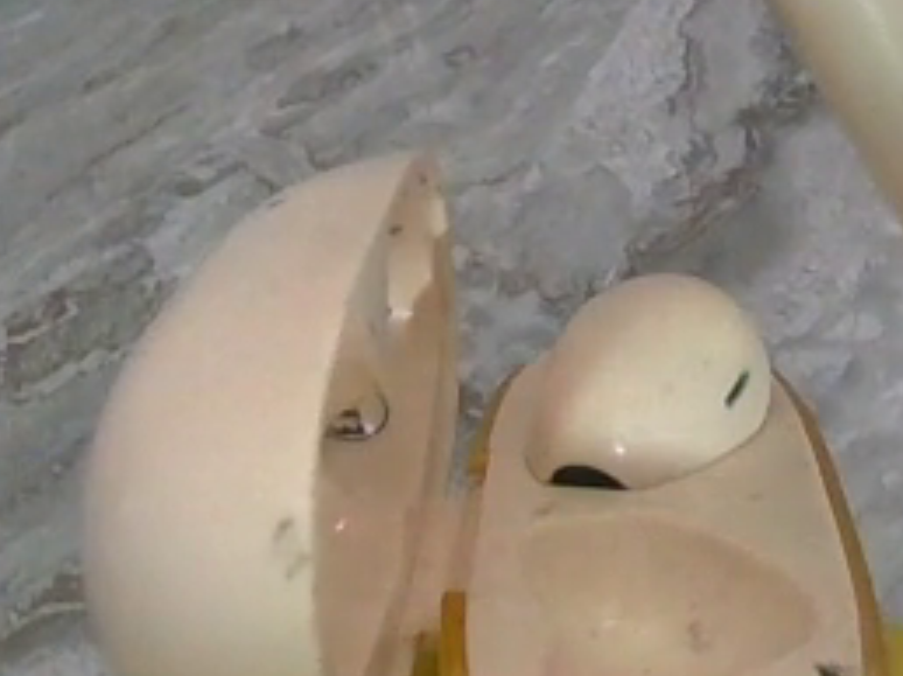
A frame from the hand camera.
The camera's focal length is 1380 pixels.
Input: What distance is there between the smooth cream charging case at (659, 649) and the earbud at (659, 373)? No need to be exact. Answer in a sentence.
Output: The straight-line distance between the smooth cream charging case at (659, 649) and the earbud at (659, 373) is 2 cm.
Input: How far from the camera would you say the earbud is? No need to be exact. Answer in a sentence.
Output: Seen from the camera, the earbud lies at a depth of 8 cm.
Input: Give me the depth of the smooth cream charging case. No need to be exact. Answer in a sentence.
Output: The smooth cream charging case is at a depth of 7 cm.
Input: Would a 3.3 cm slot accommodate the earbud widthwise?
Output: yes
